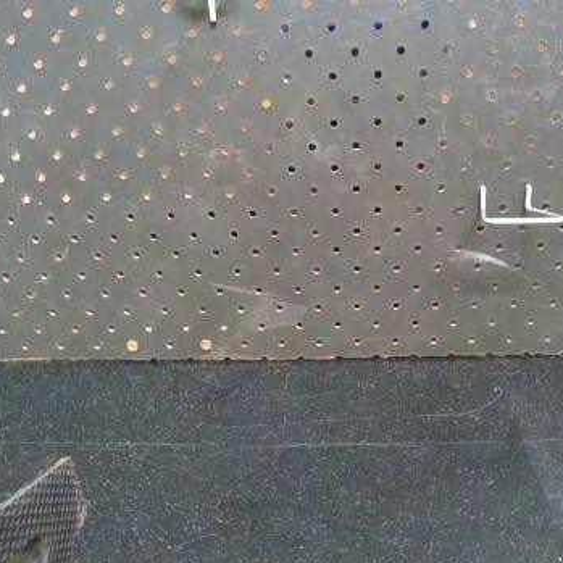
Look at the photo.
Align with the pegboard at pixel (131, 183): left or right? left
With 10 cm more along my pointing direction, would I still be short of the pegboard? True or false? True
